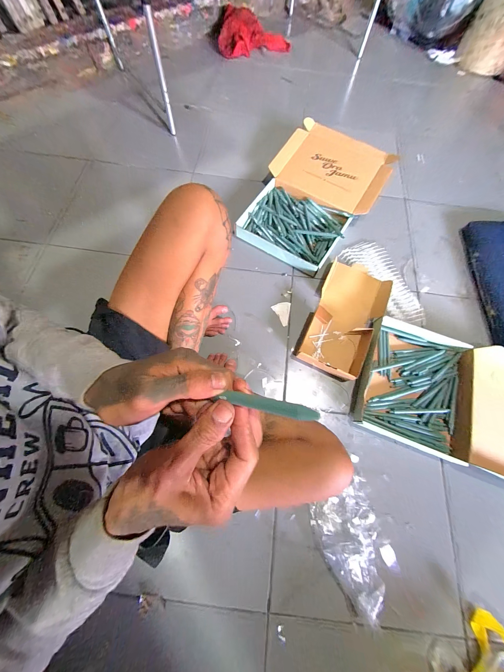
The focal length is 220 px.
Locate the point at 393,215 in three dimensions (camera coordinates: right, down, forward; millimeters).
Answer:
(511, -436, 801)

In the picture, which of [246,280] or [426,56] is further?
[426,56]

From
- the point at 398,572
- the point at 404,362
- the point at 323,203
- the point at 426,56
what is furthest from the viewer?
the point at 426,56

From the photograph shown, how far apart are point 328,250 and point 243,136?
0.76 metres

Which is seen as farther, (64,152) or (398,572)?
(64,152)

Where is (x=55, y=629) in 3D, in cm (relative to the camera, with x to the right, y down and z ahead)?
(-16.2, 24.2, 18.2)

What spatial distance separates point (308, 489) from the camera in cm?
37.7

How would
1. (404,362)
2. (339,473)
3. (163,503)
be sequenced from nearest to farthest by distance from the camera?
(163,503)
(339,473)
(404,362)

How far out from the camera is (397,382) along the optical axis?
0.59 metres

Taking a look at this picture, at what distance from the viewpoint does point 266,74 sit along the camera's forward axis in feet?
3.40

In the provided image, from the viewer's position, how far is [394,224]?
2.571 feet

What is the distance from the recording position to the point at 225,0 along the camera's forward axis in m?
1.01

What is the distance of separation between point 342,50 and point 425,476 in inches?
72.37

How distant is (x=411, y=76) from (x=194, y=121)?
1.17 metres

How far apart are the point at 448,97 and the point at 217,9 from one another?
3.917 feet

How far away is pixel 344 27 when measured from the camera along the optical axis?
3.759 feet

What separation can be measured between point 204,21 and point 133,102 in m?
0.56

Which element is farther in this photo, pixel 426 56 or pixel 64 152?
pixel 426 56

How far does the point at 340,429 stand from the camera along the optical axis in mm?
567

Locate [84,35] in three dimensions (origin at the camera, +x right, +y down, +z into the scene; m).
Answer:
(-0.655, -1.170, 0.865)

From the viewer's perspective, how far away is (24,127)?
2.909ft

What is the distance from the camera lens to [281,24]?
1.18m

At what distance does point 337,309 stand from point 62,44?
1479mm
